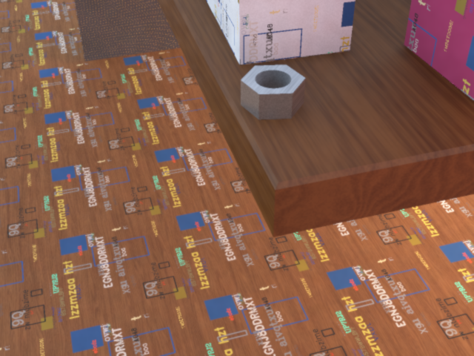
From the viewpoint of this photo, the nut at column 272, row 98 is 288 mm away.
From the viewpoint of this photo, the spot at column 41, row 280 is 1443 mm away.
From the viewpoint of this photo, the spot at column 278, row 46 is 333 mm away.
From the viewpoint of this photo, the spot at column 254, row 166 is 285 mm away.
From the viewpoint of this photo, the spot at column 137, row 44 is 2240 mm away.
